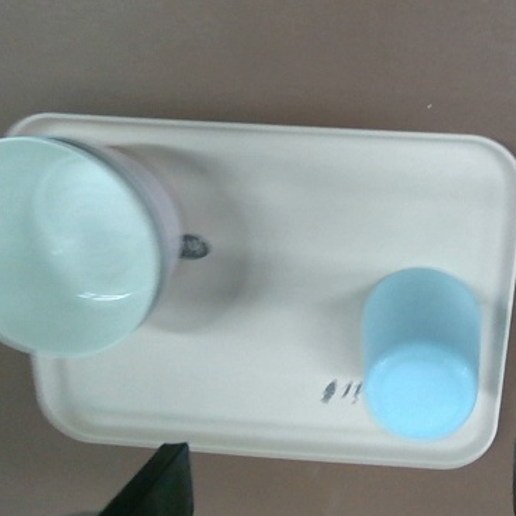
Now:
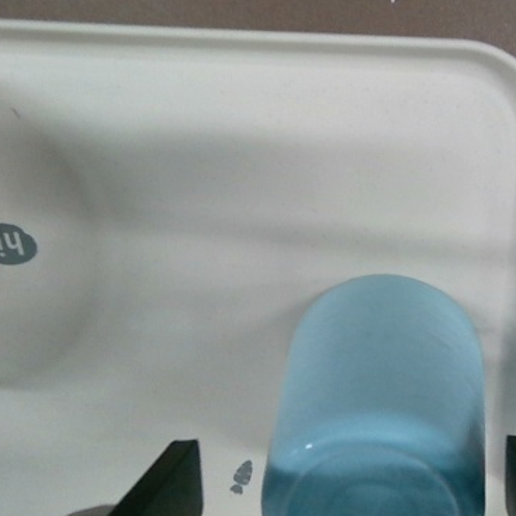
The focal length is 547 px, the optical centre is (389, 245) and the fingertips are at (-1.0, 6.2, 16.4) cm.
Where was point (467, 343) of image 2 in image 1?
[470, 309]
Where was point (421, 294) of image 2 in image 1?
[442, 279]
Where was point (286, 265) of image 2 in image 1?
[361, 262]
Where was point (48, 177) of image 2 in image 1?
[219, 208]
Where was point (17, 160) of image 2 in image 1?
[201, 198]
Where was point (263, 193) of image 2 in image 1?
[348, 220]
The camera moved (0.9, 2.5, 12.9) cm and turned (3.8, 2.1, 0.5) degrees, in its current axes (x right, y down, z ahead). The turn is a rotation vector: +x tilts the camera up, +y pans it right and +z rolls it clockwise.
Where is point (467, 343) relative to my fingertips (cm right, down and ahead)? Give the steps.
Same point in image 1: (470, 309)
Lens distortion: small
Without the rotation = (470, 309) rotated by (-3.8, -2.1, -0.5) degrees = (451, 345)
Disparity in x = 451 - 467 = -16 px
Pixels from centre = 451 - 389 = 62 px
Depth = (focal length * move right - pixels from centre * move ahead) / disparity = (547 * 0.9 - 62 * 12.9) / (-16) = (492.3 - 799.8) / (-16) = -307.5 / (-16) = 19.2 cm
Right of the camera = (x - centre x) * depth / focal length = (467 - 389) * 19.2 / 547 = 2.7 cm
Down from the camera = (y - centre y) * depth / focal length = (343 - 245) * 19.2 / 547 = 3.4 cm
Offset = (right, down, depth) - fingertips = (2.7, 3.4, 19.2) - (-1.0, 6.2, 16.4) = (3.7, -2.8, 2.8) cm
Between the fingers? no
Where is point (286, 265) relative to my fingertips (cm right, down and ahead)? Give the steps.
Same point in image 1: (361, 262)
Lens distortion: small
Without the rotation = (361, 262) rotated by (-3.8, -2.1, -0.5) degrees = (341, 299)
Disparity in x = 341 - 286 = 55 px
Pixels from centre = 341 - 389 = -48 px
Depth = (focal length * move right - pixels from centre * move ahead) / disparity = (547 * 0.9 - (-48) * 12.9) / 55 = (492.3 - (-619.2)) / 55 = 1111.5 / 55 = 20.2 cm
Right of the camera = (x - centre x) * depth / focal length = (286 - 389) * 20.2 / 547 = -3.8 cm
Down from the camera = (y - centre y) * depth / focal length = (265 - 245) * 20.2 / 547 = 0.7 cm
Offset = (right, down, depth) - fingertips = (-3.8, 0.7, 20.2) - (-1.0, 6.2, 16.4) = (-2.8, -5.5, 3.8) cm
Between the fingers? no
